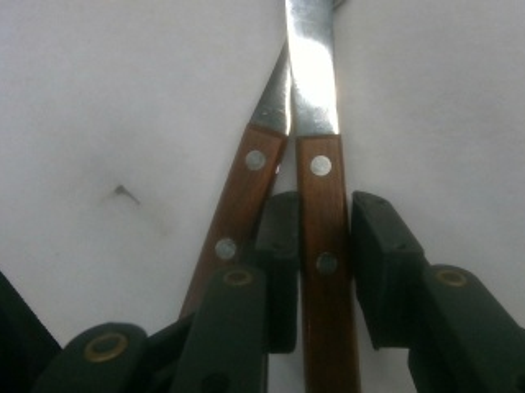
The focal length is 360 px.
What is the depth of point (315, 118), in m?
0.09
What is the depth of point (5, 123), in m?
0.12
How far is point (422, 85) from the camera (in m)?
0.11
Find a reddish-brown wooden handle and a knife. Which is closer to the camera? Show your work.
Reddish-brown wooden handle: at (263, 143), depth ~ 10.6 cm
Knife: at (330, 352), depth ~ 8.2 cm
Compare the depths: 8.2 < 10.6
Closer to the camera: knife
